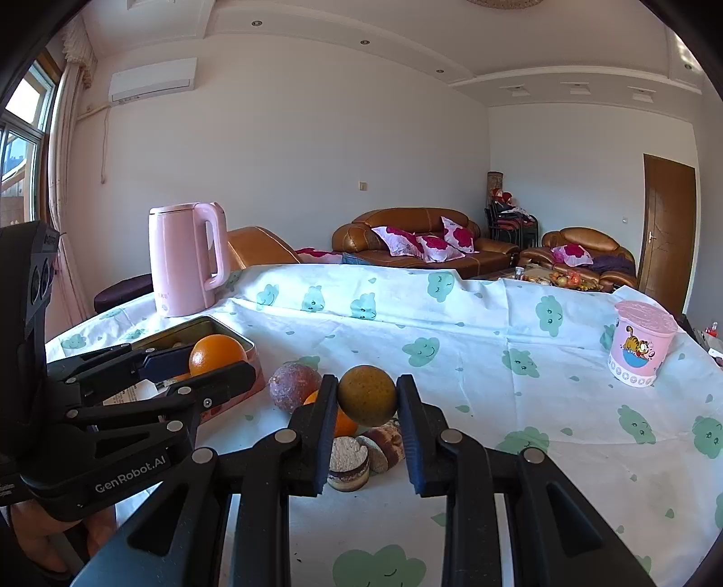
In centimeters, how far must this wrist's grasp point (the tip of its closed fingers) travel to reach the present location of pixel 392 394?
2.3

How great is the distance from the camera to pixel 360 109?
240.5 centimetres

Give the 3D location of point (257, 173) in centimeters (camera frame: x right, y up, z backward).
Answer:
(-93.9, 121.0, -208.9)

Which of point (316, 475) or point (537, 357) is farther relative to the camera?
point (537, 357)

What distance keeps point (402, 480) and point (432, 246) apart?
255.2 centimetres

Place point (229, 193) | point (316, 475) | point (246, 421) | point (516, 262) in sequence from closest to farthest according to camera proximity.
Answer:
point (316, 475), point (246, 421), point (229, 193), point (516, 262)

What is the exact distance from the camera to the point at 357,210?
2765 millimetres

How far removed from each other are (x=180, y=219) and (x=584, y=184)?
4399 mm

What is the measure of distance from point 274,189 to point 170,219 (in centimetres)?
209.1

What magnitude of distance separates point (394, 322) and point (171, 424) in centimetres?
35.6

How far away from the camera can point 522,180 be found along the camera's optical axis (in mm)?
3469

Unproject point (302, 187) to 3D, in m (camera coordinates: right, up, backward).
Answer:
(-0.586, 1.156, -2.361)

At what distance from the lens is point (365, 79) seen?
2.296 m

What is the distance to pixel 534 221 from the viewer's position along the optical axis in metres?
3.329

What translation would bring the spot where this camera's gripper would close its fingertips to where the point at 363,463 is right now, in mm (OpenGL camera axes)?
(-2, -61, -29)

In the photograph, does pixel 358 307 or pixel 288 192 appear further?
pixel 288 192

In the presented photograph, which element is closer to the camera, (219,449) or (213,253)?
(219,449)

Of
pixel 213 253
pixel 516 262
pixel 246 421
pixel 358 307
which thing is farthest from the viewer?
pixel 516 262

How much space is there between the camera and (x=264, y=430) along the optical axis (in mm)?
215

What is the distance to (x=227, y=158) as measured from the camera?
1.892 meters

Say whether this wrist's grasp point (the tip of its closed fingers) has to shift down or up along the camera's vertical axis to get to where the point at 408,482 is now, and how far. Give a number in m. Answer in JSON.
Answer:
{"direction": "down", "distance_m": 0.085}

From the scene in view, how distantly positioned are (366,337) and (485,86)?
431.8 centimetres

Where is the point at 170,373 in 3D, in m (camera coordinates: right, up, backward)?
(-0.124, -0.040, -0.142)

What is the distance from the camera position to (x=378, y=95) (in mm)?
2457

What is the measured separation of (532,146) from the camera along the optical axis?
3.130 m

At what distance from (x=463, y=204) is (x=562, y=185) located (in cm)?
160.3

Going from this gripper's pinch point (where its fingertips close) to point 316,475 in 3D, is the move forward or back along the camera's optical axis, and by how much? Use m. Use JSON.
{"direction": "back", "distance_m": 0.061}
